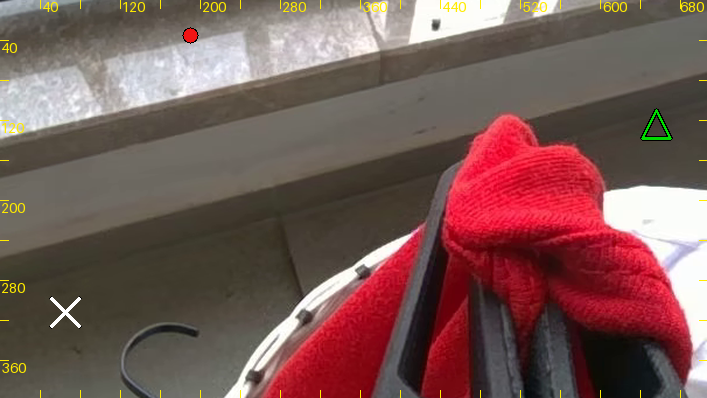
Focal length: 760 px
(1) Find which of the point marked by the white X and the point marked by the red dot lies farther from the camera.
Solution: That would be the point marked by the white X.
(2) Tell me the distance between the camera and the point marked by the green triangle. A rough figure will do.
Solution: Estimated at 819 mm.
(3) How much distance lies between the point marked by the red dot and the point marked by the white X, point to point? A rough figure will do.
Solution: Estimated: 338 mm.
